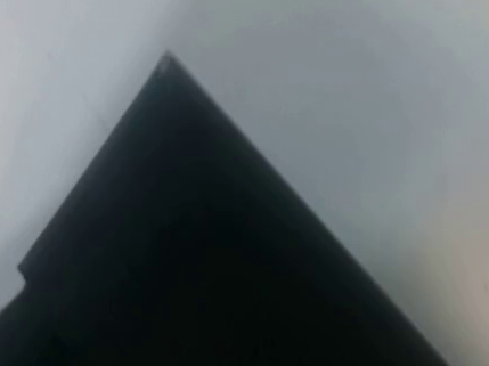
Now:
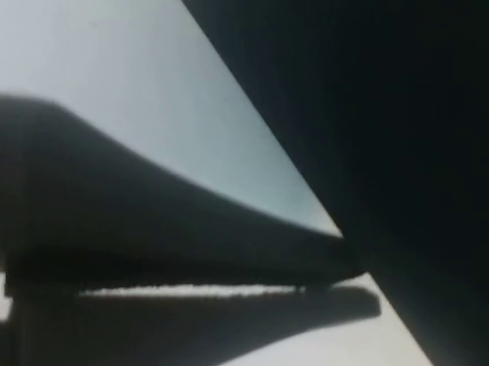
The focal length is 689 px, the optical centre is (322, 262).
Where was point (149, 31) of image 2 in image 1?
out of view
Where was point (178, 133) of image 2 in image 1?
out of view
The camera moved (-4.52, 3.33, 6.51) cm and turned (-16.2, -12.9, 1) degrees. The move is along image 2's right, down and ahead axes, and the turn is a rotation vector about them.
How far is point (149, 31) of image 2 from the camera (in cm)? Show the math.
Same point in image 1: out of view, so can't triangulate
Estimated depth ≈ 20.3 cm
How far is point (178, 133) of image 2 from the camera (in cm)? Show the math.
Same point in image 1: out of view, so can't triangulate
Estimated depth ≈ 20.7 cm
